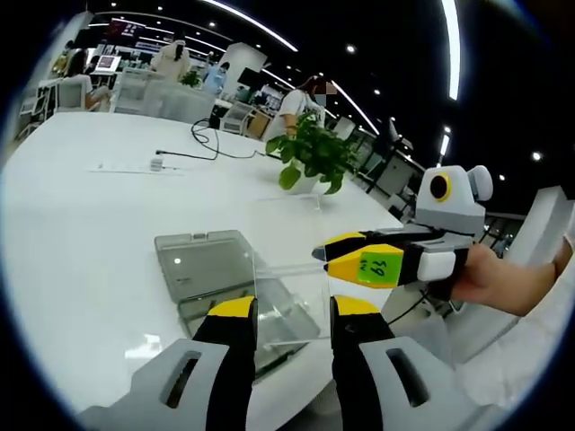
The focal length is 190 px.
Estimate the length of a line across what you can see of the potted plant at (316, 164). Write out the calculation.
Physical span ≈ 29.5 cm
Endpoints: (277, 136), (342, 183)
Span in the image = √((342 − 277)² + (183 − 136)²) = 80 px
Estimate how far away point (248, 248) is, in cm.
33.0
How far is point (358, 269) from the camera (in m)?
0.112
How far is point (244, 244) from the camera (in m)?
0.335
